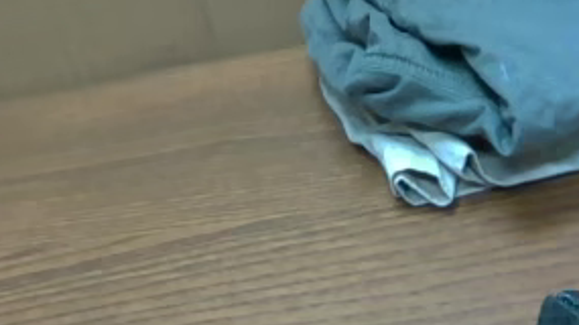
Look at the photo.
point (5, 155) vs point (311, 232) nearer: point (311, 232)
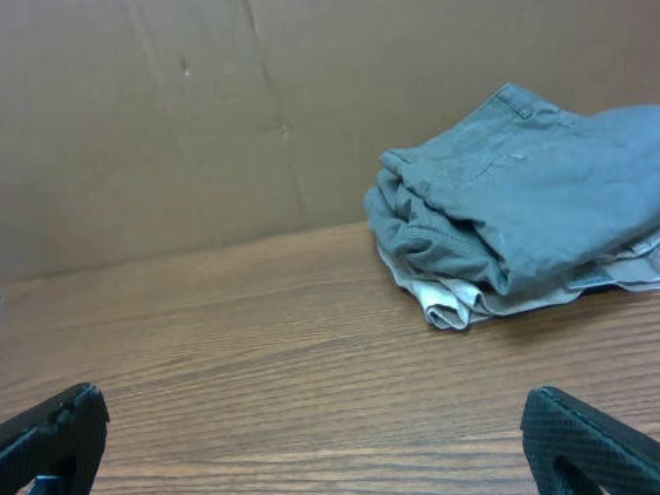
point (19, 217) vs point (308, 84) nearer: point (308, 84)
